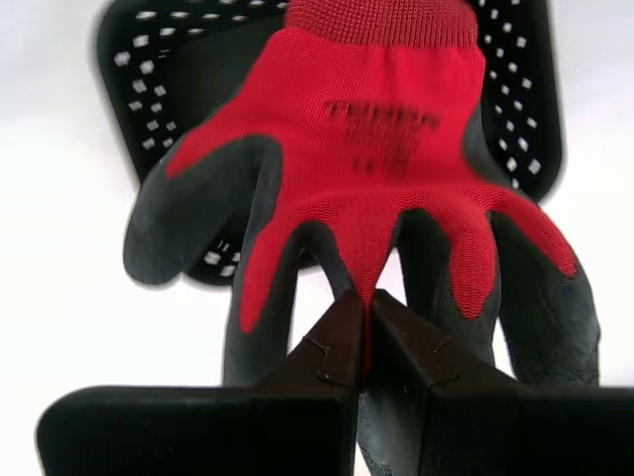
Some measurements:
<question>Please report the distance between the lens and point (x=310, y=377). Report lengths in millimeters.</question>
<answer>59 mm or so.</answer>
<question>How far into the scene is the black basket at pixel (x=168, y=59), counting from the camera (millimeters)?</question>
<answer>Roughly 226 mm.</answer>
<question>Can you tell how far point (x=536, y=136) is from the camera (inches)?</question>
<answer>It's about 7.4 in away.</answer>
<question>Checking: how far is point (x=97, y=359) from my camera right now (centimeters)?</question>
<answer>Point (x=97, y=359) sits about 27.7 cm away.</answer>
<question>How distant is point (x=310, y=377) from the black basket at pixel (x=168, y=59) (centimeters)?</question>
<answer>I get 22.8 cm.</answer>
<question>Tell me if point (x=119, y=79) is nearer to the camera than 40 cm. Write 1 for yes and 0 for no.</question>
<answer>1</answer>
